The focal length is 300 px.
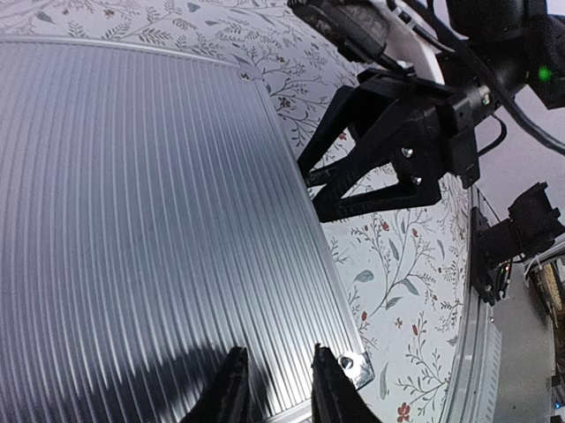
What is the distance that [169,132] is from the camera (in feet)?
0.42

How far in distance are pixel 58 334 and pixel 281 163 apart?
5.05 inches

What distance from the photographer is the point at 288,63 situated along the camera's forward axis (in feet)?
1.16

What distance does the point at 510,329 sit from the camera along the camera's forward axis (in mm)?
371

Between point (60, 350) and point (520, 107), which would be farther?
point (520, 107)

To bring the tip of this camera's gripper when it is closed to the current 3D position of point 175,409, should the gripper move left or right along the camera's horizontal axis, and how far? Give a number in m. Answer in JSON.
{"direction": "left", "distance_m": 0.033}

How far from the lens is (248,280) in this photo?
115mm

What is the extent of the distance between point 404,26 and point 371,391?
23.9cm

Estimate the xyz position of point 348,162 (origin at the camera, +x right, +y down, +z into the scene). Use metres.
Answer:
(0.037, -0.024, 0.159)

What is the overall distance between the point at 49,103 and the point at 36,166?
0.112ft

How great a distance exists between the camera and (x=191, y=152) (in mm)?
129

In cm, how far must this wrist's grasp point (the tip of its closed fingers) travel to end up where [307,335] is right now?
2.6

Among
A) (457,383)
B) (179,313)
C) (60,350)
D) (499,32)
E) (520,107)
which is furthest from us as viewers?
(520,107)

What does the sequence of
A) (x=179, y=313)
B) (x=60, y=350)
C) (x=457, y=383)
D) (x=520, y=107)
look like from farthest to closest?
(x=520, y=107), (x=457, y=383), (x=179, y=313), (x=60, y=350)

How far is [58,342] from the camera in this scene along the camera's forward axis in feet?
0.22

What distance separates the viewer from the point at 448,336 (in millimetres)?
269

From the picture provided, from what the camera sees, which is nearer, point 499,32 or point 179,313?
point 179,313

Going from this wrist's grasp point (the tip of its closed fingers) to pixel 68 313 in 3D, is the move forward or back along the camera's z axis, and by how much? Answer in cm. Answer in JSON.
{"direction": "back", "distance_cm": 2.1}

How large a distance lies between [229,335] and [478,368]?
1.142 feet

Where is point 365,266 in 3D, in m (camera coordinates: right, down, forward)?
(0.074, 0.051, 0.249)

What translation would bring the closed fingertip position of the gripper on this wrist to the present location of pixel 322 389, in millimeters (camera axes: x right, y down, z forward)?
(11, -2, -22)

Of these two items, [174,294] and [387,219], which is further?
[387,219]

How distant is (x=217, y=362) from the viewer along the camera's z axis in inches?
3.63

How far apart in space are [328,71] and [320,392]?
426mm

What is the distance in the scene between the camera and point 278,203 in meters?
0.14

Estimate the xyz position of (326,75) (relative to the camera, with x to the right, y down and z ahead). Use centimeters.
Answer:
(6.6, -18.8, 39.6)

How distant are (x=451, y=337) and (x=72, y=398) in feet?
1.10
